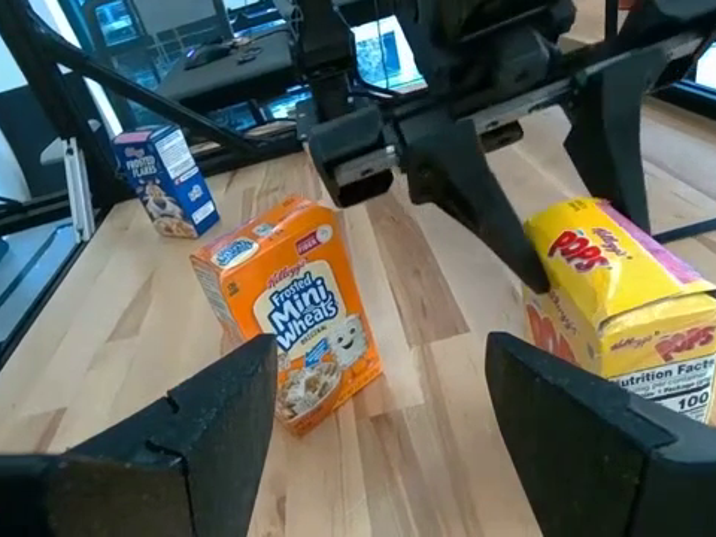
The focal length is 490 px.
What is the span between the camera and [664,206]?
40.2 centimetres

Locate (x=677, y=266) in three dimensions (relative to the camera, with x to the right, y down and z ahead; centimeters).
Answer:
(10.5, -0.1, 16.2)

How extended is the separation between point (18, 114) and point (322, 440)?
3657 mm

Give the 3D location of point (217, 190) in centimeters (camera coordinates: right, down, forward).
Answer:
(-19.7, -10.9, 66.8)

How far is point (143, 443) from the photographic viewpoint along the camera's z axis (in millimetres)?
60

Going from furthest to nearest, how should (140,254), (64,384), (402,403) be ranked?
1. (140,254)
2. (64,384)
3. (402,403)

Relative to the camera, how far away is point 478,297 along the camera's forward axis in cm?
36.4

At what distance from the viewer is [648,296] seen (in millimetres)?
155

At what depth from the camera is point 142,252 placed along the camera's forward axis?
1.840ft

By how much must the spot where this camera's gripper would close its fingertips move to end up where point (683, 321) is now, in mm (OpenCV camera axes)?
(94, -2, 43)

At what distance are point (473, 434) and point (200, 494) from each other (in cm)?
23.2

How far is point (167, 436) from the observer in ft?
0.202

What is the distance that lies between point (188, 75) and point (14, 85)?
2.614m

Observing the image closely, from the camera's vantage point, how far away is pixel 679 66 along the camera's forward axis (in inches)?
8.89

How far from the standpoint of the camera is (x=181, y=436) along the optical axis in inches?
2.43

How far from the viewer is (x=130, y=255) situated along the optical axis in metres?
0.561

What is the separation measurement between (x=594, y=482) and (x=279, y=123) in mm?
791

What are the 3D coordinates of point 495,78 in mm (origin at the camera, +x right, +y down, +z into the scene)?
(58, -80, 204)

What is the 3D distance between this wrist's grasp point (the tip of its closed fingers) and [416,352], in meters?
0.228

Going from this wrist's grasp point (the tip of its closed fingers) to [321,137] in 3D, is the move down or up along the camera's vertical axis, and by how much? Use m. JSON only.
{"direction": "up", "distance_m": 0.073}

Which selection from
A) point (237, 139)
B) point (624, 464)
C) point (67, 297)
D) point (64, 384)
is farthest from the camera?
point (237, 139)

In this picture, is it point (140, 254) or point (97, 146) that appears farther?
point (97, 146)

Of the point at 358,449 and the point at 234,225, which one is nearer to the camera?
the point at 358,449

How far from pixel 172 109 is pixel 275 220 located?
19.74 inches

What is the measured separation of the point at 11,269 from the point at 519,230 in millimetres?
3404

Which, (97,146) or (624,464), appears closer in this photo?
(624,464)

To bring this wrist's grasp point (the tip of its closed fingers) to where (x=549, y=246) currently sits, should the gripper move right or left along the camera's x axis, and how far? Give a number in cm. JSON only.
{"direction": "right", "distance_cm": 6.8}
